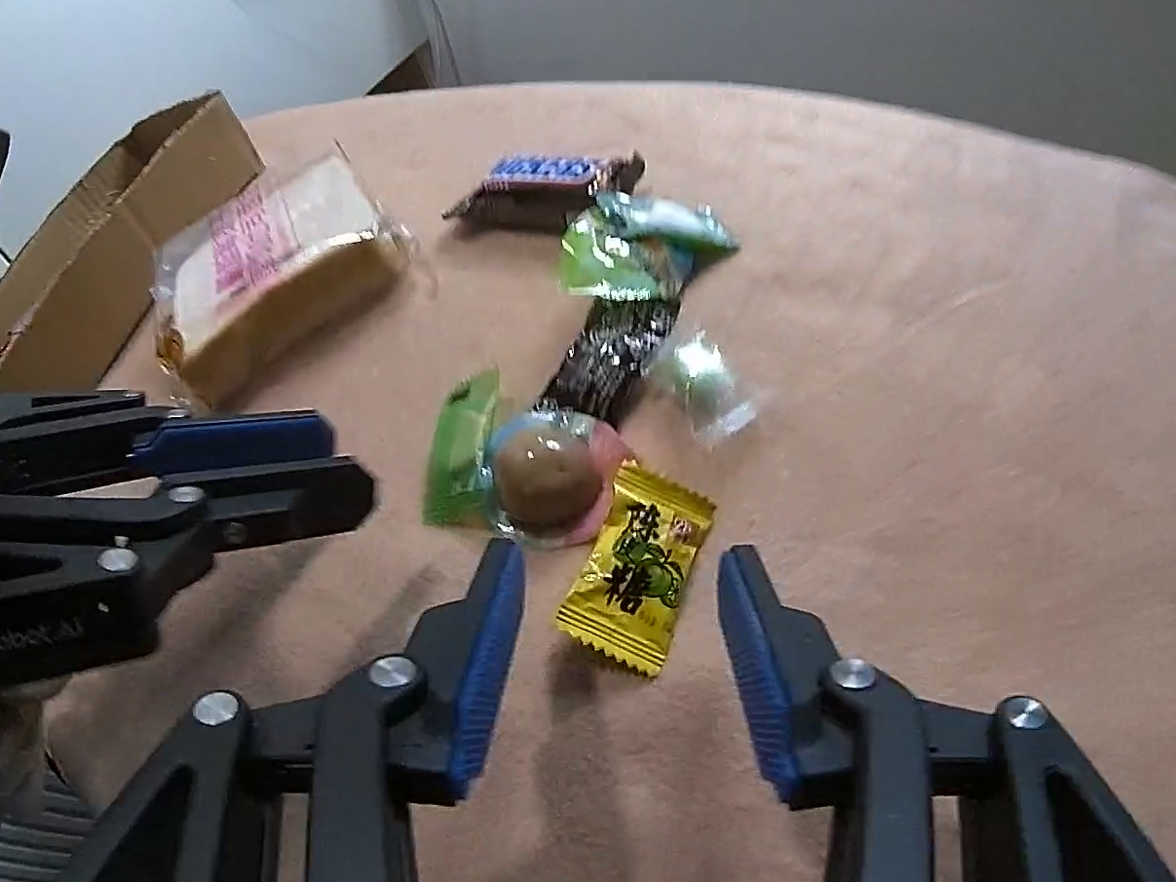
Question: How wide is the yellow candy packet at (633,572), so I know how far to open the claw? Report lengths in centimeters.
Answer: Maybe 2.5 cm.

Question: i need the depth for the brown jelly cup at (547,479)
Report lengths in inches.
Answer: Looks like 6.2 in.

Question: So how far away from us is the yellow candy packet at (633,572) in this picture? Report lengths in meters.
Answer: 0.139 m from the camera.

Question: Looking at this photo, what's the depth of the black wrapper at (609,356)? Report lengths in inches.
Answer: Its depth is about 7.0 in.

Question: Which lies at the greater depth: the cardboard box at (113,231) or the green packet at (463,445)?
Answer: That's the cardboard box.

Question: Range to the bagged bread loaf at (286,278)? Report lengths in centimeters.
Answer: 20.1 cm from the camera.

